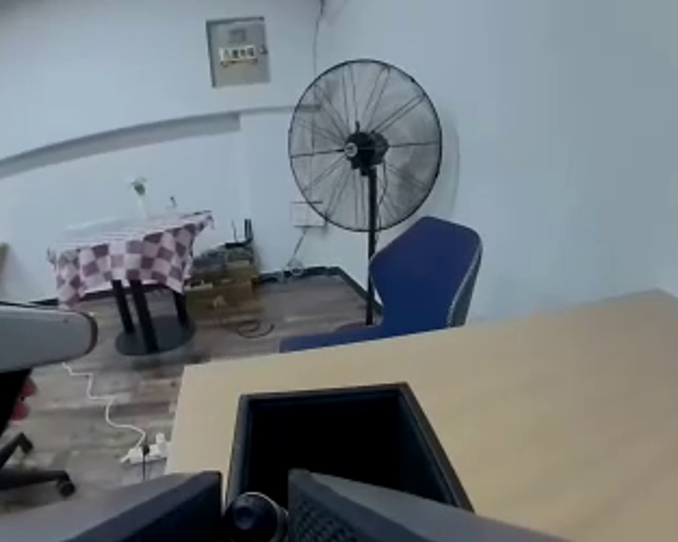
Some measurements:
closest to lens, the spot at [261, 252] or the black pen holder seen at [323, 430] - The black pen holder seen at [323, 430].
deeper of the spot at [198, 155] and the spot at [440, 170] - The spot at [198, 155].
depth of the spot at [35, 135] - 1.88 m.
camera-to-spot at [497, 365] distance - 0.38 m.
the spot at [412, 133] z-depth - 1.41 m.
the spot at [87, 89] camera range - 1.95 m.
the black pen holder seen at [323, 430] → the spot at [87, 89] length - 3.02 m.
